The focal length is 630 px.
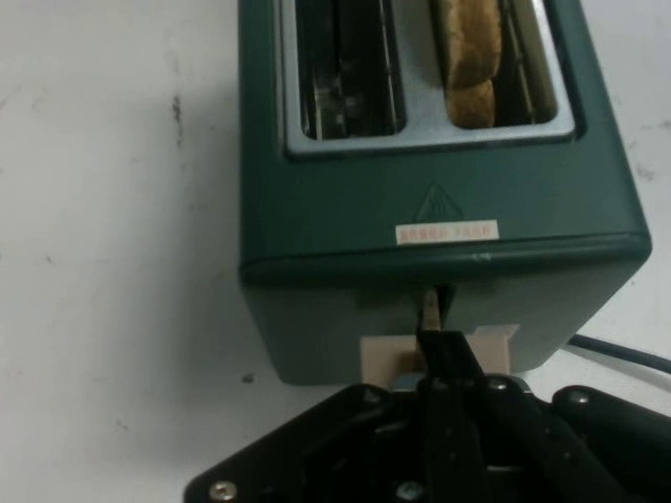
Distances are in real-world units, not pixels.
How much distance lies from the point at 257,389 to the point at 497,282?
176 mm

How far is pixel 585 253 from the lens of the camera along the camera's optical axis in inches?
7.31

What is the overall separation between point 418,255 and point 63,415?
233 mm

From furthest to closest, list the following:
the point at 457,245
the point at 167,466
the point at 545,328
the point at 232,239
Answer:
the point at 232,239 → the point at 167,466 → the point at 545,328 → the point at 457,245

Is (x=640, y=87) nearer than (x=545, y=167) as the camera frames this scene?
No

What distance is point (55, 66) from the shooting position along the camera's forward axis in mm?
417

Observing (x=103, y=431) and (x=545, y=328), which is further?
(x=103, y=431)

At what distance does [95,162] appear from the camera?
0.387 metres

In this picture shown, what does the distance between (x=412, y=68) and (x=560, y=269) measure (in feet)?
0.263

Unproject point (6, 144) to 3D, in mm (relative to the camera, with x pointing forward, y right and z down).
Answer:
(394, -203, -66)

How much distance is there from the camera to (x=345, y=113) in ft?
0.833

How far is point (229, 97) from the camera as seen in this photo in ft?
1.326

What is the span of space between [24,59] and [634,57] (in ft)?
1.291

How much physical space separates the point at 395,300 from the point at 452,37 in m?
0.080

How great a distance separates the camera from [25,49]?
42.3 cm

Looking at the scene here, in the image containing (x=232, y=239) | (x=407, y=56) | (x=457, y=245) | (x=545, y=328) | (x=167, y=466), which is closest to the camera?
(x=457, y=245)

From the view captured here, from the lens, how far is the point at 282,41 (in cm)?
21.7

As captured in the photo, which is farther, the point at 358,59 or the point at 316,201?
the point at 358,59

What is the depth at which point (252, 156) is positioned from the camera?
200 mm

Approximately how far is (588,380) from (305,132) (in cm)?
21.3

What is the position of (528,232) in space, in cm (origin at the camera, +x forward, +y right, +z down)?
(18.6, 5.6, -0.5)

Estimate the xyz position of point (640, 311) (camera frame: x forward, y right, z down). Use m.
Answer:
(0.341, 0.162, 0.033)

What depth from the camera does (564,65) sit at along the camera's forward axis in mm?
211
